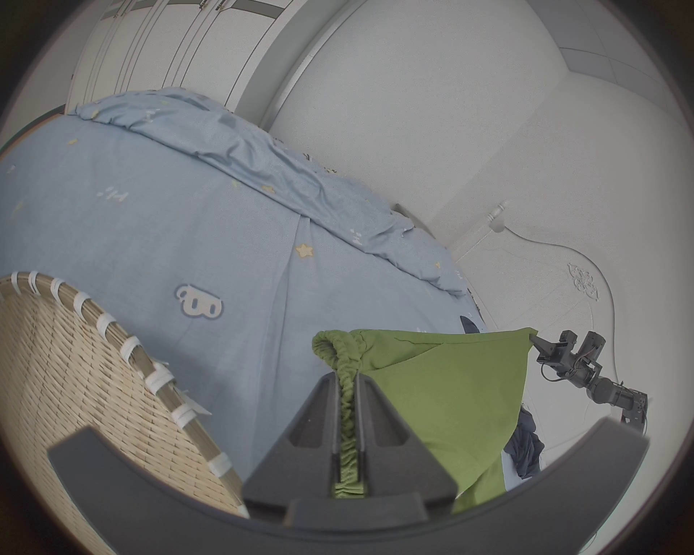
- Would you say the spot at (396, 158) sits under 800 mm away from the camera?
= no
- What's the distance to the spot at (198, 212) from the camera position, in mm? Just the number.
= 223
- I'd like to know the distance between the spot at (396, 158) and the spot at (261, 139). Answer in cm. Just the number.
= 118.4
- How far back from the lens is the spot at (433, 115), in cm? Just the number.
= 101.9
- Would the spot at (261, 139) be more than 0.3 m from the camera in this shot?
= yes
